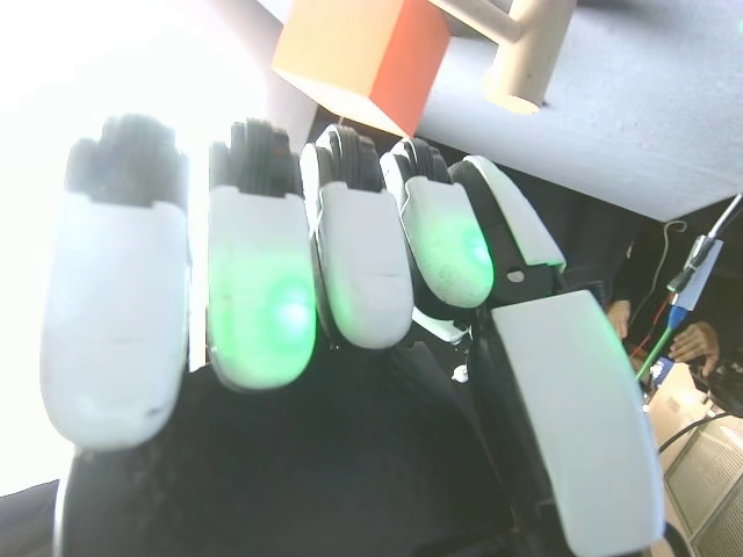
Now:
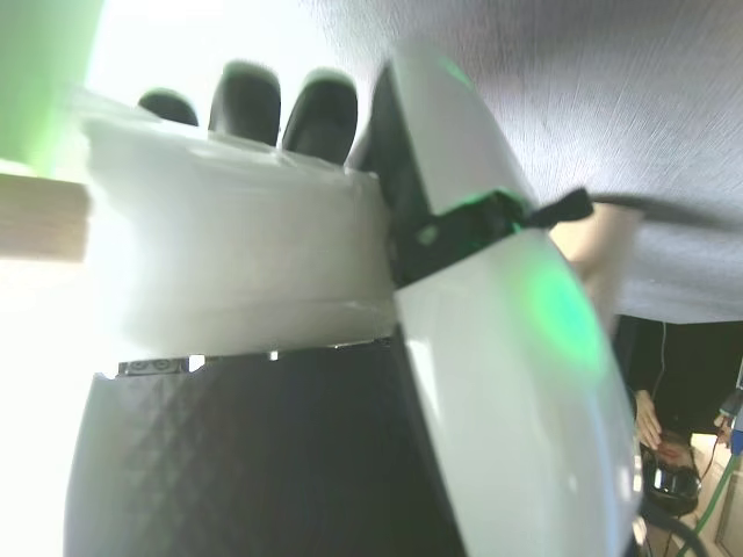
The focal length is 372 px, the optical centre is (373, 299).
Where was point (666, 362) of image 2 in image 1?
[655, 287]
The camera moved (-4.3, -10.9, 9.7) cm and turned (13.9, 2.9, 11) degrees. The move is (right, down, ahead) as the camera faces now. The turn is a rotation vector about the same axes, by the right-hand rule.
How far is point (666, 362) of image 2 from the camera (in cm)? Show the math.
Same point in image 1: (655, 287)
Lens distortion: too large to triangulate
Estimated depth ≈ 102.5 cm
